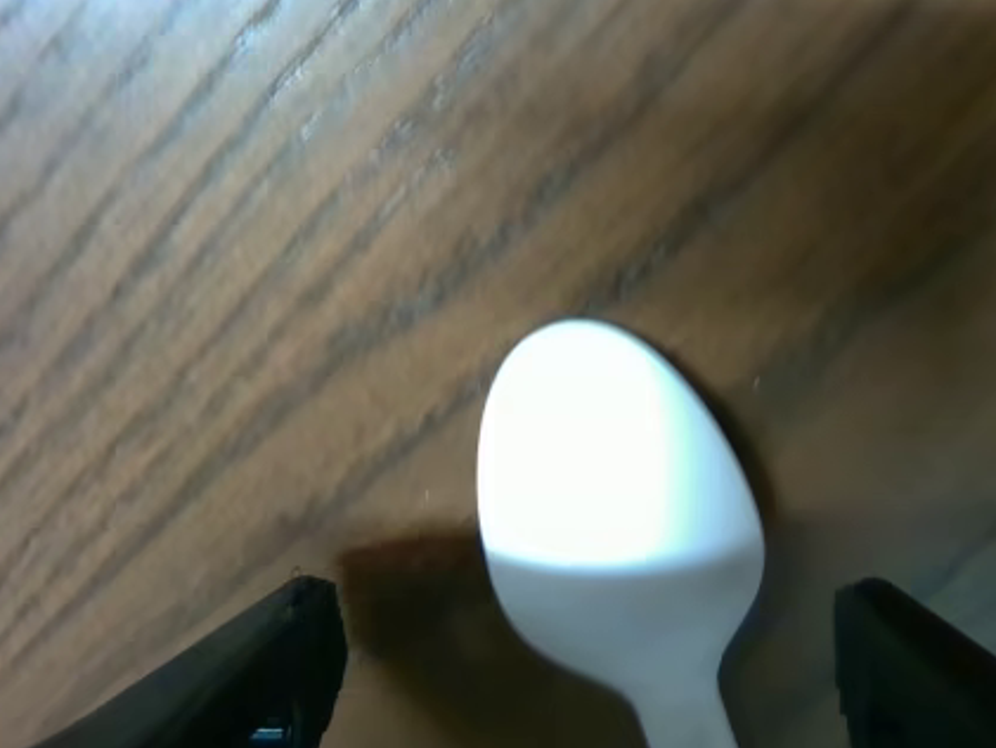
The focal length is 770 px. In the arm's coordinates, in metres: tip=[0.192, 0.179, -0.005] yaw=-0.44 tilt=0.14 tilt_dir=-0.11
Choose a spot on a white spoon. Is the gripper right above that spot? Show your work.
White spoon: at (621, 517)
Spot straight below the gripper: (567, 611)
Gap right in the image ~ 0.007 m
Gap up in the image ~ 0.014 m
Image right, in the arm's axes = (cos(yaw), sin(yaw)) = (cos(-0.44), sin(-0.44)) = (0.905, -0.426)
Image up, in the arm's axes = (-sin(yaw), cos(yaw)) = (0.426, 0.905)
Move = gap right * image right + gap up * image up = 0.007 * (0.905, -0.426) + 0.014 * (0.426, 0.905) = (0.012, 0.010) m
New position = tip + move = (0.192, 0.179) + (0.012, 0.010) = (0.204, 0.189) m
Distance to move = sqrt(0.012**2 + 0.010**2) = 0.016 m
Lined up (within 0.02 m)? 0.016 < 0.02, so yes
